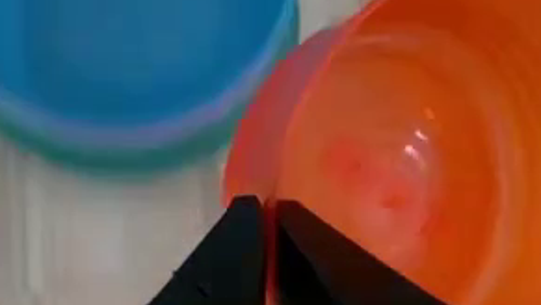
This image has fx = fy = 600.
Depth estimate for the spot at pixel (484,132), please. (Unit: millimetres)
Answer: about 170mm
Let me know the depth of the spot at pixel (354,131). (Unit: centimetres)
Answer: about 16.0cm
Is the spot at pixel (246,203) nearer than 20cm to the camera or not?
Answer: yes
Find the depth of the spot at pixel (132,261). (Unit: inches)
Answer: about 12.7in
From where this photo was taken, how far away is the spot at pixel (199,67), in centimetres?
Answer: about 30.7cm
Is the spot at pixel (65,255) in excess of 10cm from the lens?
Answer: yes
